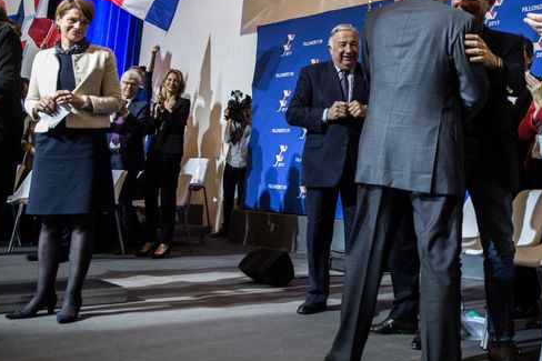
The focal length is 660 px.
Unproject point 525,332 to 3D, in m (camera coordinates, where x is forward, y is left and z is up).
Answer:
(3.51, -1.39, -0.83)

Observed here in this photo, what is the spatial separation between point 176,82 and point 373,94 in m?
4.58

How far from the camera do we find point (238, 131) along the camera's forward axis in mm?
8466

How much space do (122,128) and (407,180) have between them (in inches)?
180

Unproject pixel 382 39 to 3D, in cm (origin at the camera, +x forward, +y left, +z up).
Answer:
(233, -40, 50)

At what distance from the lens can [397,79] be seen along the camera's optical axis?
7.41ft

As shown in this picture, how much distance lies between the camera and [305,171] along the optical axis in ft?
12.7

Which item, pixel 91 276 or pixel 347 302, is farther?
pixel 91 276

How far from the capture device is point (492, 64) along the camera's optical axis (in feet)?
7.78

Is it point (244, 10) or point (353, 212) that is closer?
point (353, 212)

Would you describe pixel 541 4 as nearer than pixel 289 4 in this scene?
Yes

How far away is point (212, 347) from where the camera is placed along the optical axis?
9.48 feet

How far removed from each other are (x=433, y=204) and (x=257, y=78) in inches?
249

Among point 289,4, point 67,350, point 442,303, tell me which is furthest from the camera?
point 289,4

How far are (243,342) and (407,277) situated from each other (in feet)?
3.24

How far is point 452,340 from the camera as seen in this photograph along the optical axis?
7.02 feet

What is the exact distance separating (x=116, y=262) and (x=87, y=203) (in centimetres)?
266

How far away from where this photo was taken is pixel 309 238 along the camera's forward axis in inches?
151

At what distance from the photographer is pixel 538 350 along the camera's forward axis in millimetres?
3052

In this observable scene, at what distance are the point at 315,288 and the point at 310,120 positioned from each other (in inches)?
38.5

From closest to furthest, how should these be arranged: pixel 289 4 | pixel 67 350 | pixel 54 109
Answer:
pixel 67 350 < pixel 54 109 < pixel 289 4

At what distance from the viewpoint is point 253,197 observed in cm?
811

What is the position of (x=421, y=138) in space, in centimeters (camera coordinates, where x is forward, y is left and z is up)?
(218, -50, 14)
